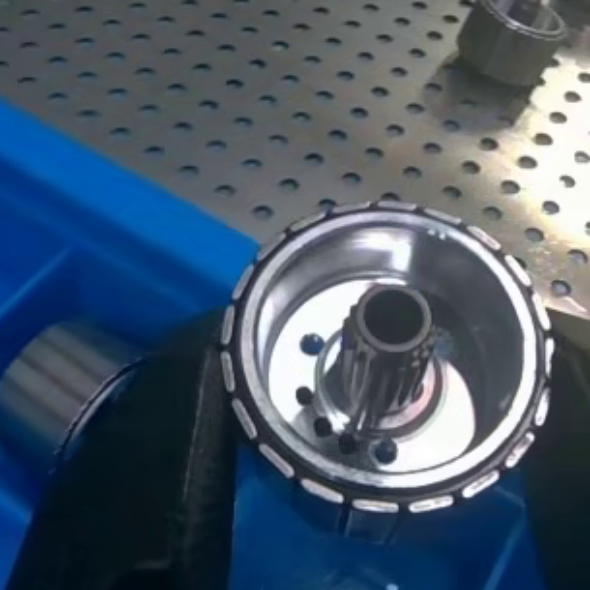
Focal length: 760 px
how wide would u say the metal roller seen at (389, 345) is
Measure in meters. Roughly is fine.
0.04
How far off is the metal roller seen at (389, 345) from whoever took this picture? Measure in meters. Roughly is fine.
0.08
